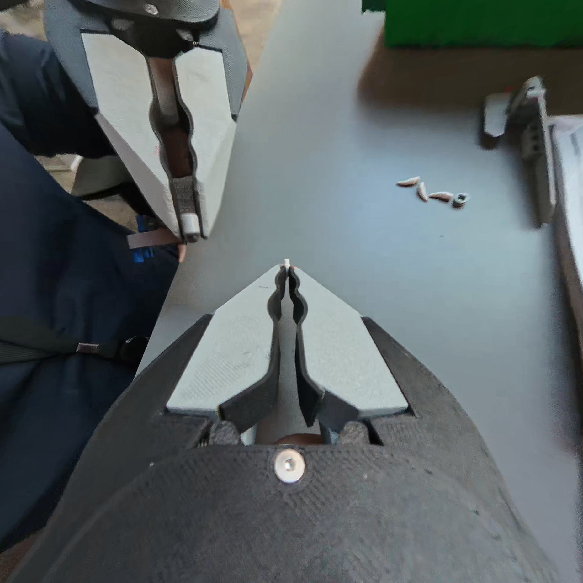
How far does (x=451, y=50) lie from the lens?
0.675 feet

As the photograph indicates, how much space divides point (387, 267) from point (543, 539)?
0.450 ft

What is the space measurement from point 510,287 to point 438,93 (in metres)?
0.16

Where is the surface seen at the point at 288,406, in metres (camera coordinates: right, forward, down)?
(-0.002, 0.144, 0.066)

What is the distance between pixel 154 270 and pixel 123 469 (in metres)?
0.29

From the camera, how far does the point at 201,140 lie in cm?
12.4

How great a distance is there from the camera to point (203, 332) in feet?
0.29

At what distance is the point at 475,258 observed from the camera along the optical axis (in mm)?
150

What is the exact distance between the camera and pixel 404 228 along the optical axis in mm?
165

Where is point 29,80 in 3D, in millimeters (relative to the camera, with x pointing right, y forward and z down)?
(-248, 236, -199)

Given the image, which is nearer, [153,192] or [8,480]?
[153,192]

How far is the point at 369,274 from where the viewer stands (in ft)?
0.53

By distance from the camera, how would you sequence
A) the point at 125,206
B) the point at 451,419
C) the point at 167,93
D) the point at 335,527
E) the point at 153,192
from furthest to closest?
the point at 125,206
the point at 167,93
the point at 153,192
the point at 451,419
the point at 335,527

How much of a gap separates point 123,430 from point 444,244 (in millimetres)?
176

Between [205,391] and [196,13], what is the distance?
18.6 cm

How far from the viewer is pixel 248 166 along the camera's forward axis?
21.3 cm

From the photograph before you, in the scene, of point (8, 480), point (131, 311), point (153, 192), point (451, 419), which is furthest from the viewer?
point (131, 311)

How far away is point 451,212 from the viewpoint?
162 mm

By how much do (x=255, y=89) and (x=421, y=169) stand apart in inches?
7.11

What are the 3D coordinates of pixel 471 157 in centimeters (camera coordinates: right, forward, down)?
(12.0, 17.2, -9.0)

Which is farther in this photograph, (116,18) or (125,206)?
(125,206)

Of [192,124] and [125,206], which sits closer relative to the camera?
[192,124]

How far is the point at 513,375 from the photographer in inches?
5.01
